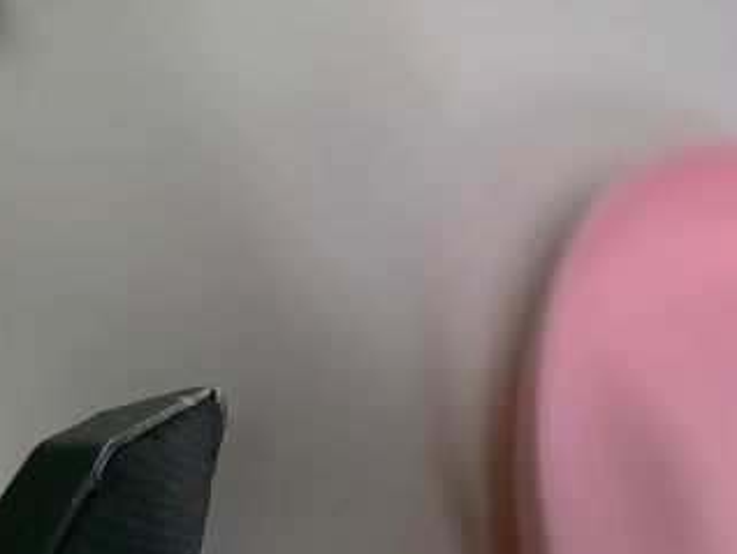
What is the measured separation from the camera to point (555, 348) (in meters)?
0.180

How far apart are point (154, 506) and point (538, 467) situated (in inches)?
3.68

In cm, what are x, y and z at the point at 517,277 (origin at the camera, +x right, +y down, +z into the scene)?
(3.3, 0.0, 20.0)

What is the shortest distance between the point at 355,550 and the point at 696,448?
0.307 ft

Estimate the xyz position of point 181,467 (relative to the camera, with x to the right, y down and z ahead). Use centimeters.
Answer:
(-1.8, 1.8, 8.9)

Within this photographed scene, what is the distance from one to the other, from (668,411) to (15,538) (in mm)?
164

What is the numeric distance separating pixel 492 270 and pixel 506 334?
0.016 meters

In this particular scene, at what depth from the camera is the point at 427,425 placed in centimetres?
16.7

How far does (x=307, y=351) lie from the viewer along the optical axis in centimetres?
16.1

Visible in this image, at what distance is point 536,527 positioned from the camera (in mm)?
154

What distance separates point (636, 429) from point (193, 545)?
125 millimetres

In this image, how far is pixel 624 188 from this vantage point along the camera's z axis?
0.680ft

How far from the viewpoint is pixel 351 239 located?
18.1cm

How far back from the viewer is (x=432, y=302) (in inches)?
7.21

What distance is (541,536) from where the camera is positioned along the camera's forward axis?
153mm

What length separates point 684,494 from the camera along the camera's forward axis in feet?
0.619

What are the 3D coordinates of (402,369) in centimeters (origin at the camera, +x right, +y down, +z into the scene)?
(0.6, 1.7, 17.0)

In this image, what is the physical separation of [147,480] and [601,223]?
143mm
